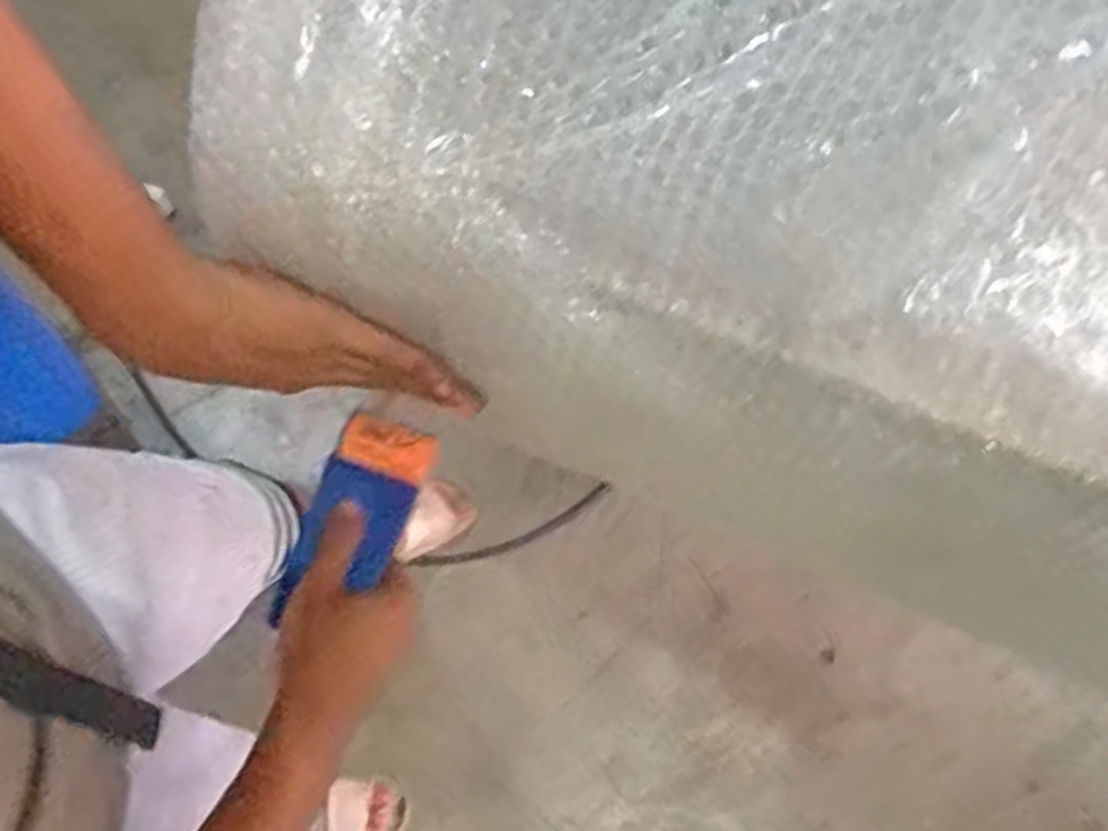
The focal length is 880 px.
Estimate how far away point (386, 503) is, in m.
0.548
